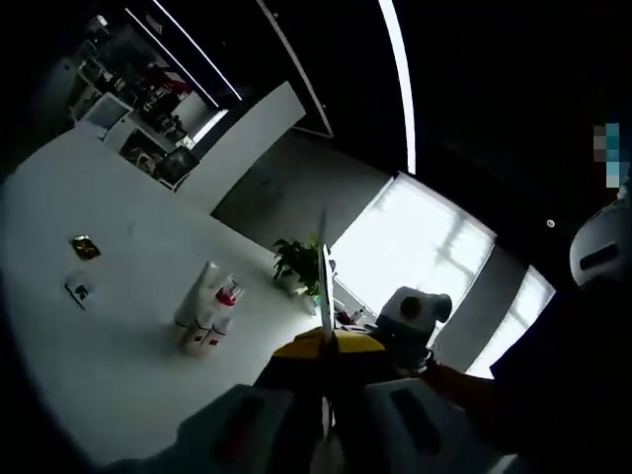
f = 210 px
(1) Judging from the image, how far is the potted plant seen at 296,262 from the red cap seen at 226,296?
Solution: 0.785 metres.
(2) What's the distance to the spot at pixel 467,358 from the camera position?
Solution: 1.649 metres.
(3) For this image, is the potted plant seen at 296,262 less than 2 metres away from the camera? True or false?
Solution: True.
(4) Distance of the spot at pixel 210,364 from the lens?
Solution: 0.307 metres.
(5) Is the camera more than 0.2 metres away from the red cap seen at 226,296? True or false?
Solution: True.
